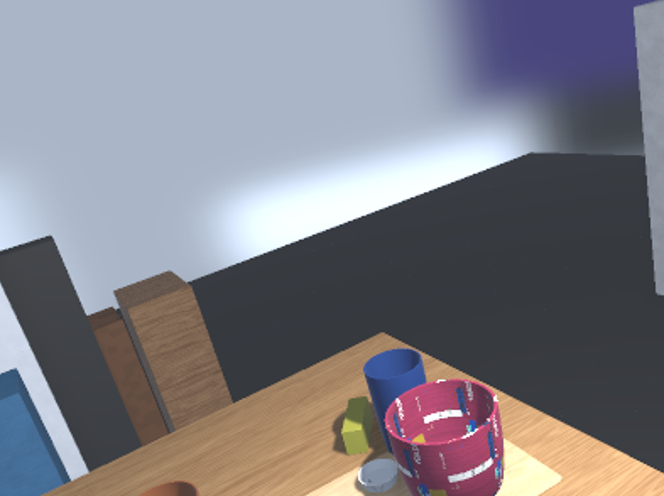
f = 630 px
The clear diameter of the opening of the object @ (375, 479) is 5.1 centimeters.
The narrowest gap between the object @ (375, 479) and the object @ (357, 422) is 4.5 centimeters.
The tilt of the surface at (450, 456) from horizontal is 89 degrees.
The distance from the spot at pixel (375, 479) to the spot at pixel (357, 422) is 9.7 centimeters.
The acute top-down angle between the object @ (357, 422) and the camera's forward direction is 13 degrees.
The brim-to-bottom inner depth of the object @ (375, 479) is 1.2 centimeters.
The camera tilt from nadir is 74 degrees.
